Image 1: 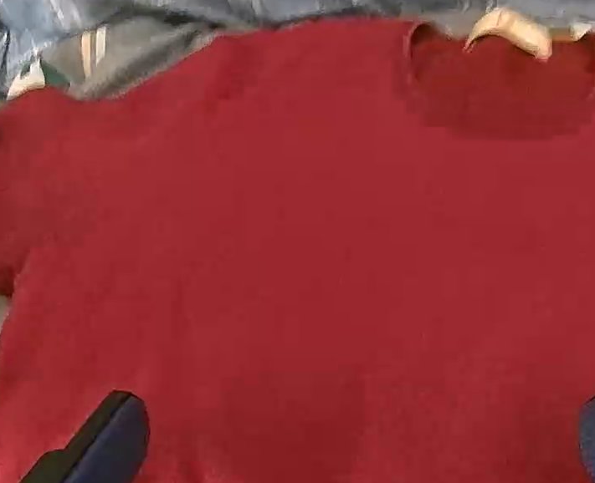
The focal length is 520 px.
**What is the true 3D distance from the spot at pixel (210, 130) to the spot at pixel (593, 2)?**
22.0 cm

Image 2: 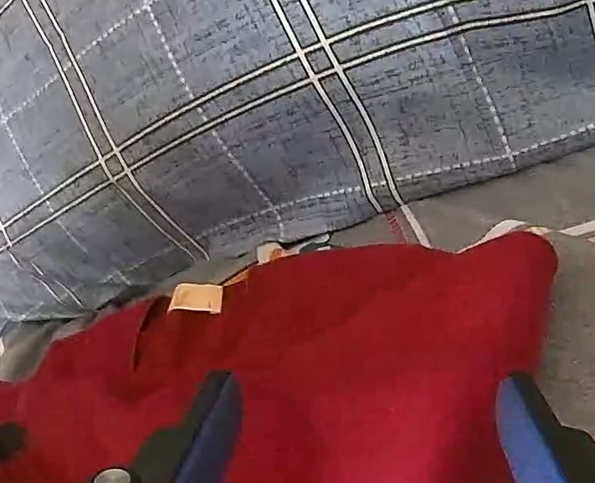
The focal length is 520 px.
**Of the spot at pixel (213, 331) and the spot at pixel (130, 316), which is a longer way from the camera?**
the spot at pixel (130, 316)

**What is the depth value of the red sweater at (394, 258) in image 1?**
16.1 cm

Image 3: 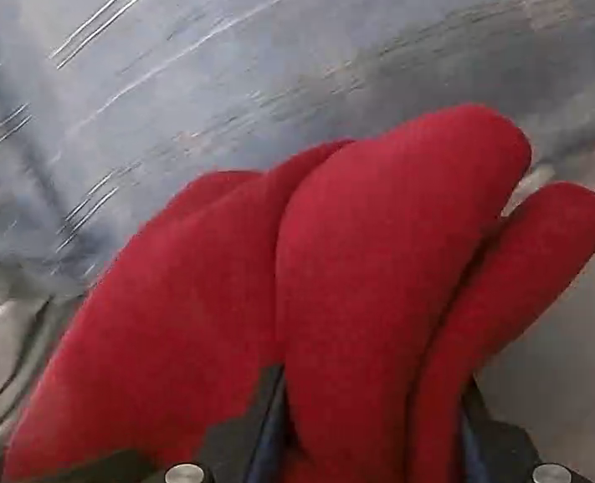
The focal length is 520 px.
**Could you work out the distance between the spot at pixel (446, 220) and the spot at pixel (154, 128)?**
39.4 cm

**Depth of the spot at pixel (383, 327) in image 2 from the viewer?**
19.0 cm

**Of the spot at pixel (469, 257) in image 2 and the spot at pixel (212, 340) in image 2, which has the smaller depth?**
the spot at pixel (469, 257) in image 2

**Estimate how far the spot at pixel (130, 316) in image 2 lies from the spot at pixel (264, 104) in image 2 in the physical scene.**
18.4 cm

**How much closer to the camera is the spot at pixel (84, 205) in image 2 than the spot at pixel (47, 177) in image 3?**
23.0 cm

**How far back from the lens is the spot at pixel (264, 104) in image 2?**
28.3 cm

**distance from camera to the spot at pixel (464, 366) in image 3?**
10.6 cm

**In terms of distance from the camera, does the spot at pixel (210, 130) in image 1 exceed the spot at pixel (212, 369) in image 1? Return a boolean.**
true

